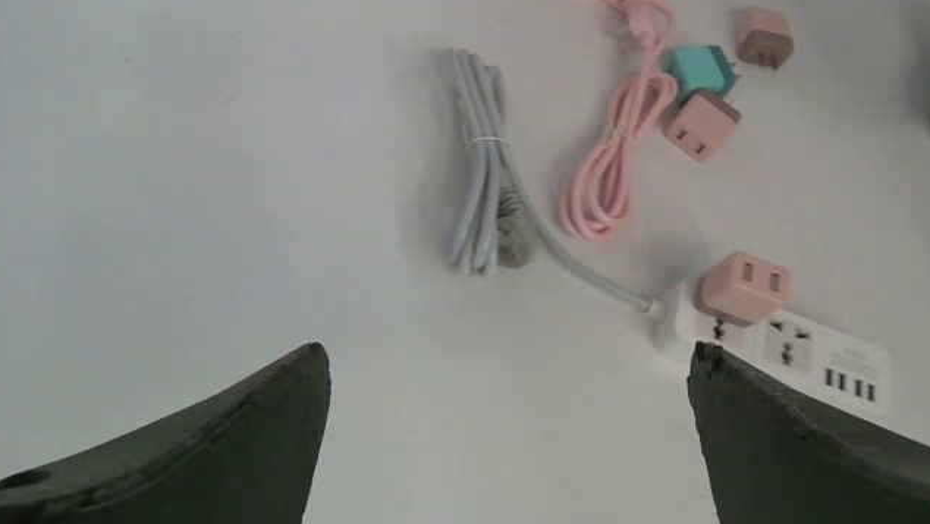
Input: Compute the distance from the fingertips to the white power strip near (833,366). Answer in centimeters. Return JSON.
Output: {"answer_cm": 34.0}
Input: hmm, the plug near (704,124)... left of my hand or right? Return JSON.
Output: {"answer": "right"}
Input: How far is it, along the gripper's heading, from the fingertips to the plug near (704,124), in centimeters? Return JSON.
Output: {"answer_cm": 31.6}
